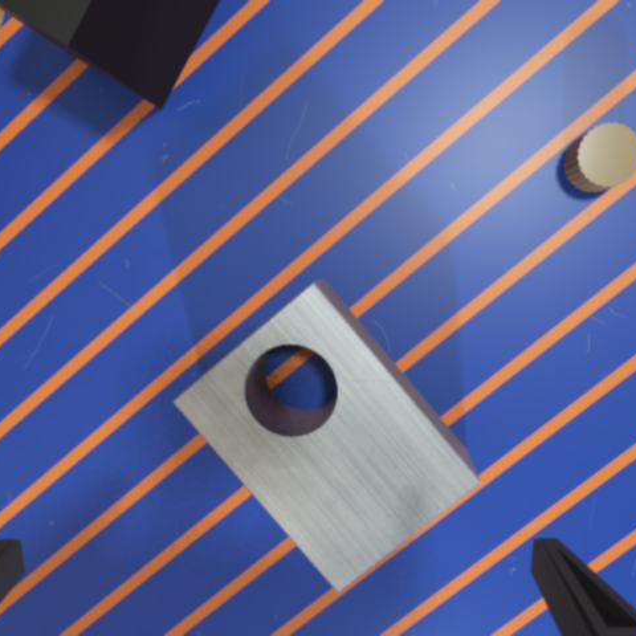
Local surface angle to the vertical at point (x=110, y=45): 0 deg
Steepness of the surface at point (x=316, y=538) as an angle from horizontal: 0 deg
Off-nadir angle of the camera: 9 deg
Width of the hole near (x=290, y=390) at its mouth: 1.1 inches
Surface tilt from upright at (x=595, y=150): 90 deg
